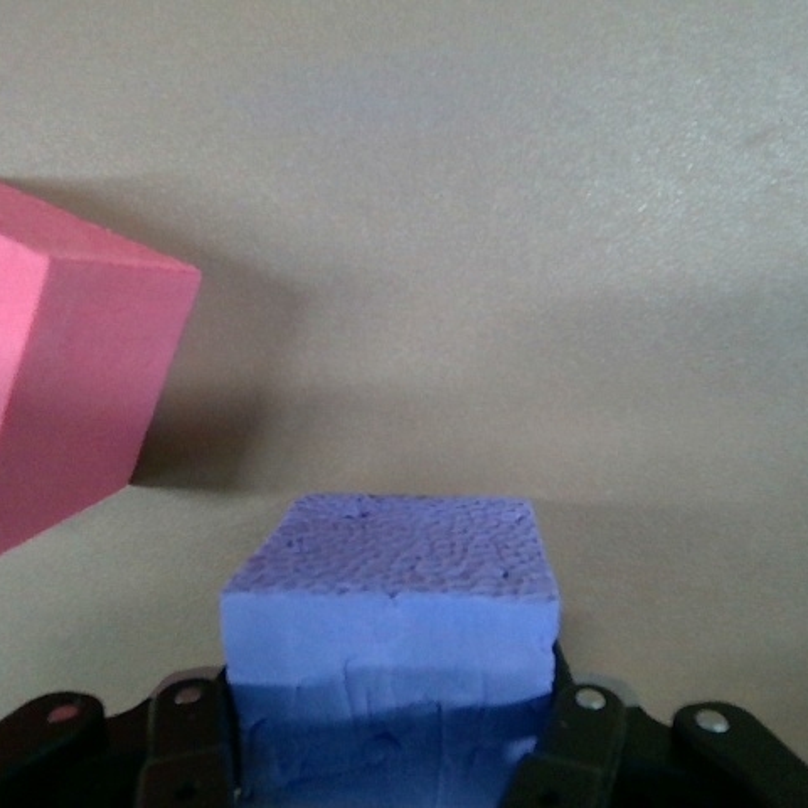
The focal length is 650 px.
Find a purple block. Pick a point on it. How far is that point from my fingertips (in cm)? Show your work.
Where the fingertips would meet: pixel (407, 657), depth ≈ 16.4 cm
Purple block: pixel (393, 621), depth ≈ 10.8 cm
Forward = object depth − fingertip depth = 10.8 − 16.4 = -5.6 cm
Right of the fingertips ≈ 0.1 cm
Down from the fingertips ≈ -2.7 cm
Total distance = √(forward² + right² + down²) = √((-5.6)² + 0.1² + (-2.7)²) = 6.2 cm
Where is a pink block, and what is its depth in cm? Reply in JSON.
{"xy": [44, 320], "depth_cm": 10.5}
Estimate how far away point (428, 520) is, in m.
0.144
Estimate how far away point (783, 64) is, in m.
0.147
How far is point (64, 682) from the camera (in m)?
0.177
